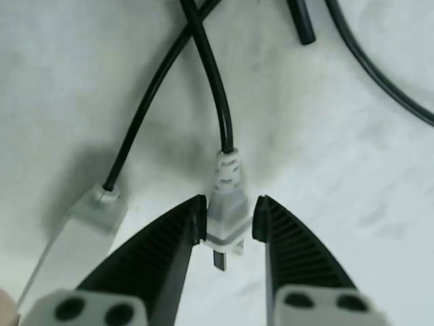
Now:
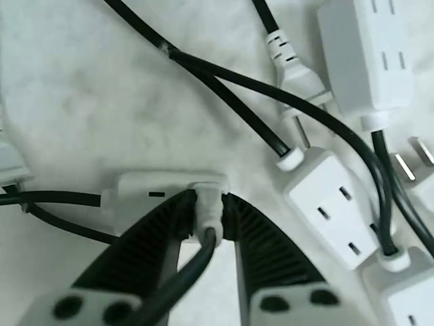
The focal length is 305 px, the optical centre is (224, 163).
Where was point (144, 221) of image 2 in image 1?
on the gripper
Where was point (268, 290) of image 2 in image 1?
on the gripper
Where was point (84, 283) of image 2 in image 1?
on the gripper
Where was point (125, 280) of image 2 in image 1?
on the gripper
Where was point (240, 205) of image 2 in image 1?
on the gripper
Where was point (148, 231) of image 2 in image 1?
on the gripper
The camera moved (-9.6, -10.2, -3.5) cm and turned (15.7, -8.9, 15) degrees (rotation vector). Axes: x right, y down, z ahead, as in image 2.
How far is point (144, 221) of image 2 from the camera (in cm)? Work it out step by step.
Same point in image 1: it moves with the camera, so can't triangulate
Depth by eye ~ 11.0 cm
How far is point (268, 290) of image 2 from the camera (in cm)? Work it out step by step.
Same point in image 1: it moves with the camera, so can't triangulate
Depth by eye ~ 8.0 cm
